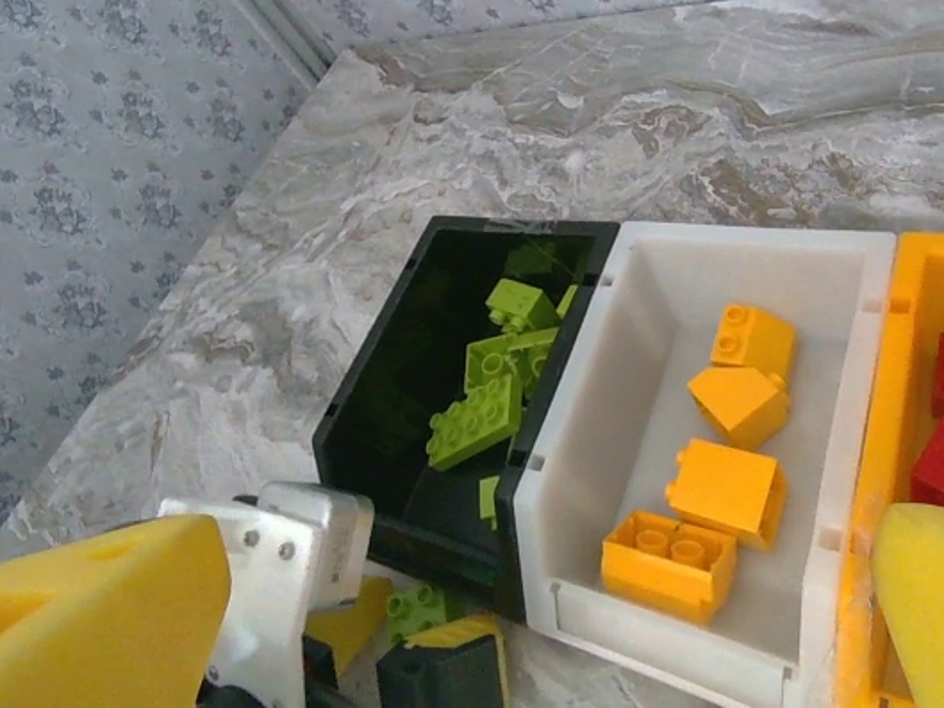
In this wrist-cam shot, is the orange plastic bin at (x=898, y=387) right of the fingers? Yes
right shift needed to reach the white rectangular plastic bin at (x=755, y=248)? Yes
Quick one: depth of the orange plastic bin at (x=898, y=387)? Roughly 9.3 in from the viewpoint.
Teleop check — nudging the hand 20 in forward, would it still be short of the white rectangular plastic bin at (x=755, y=248)? No
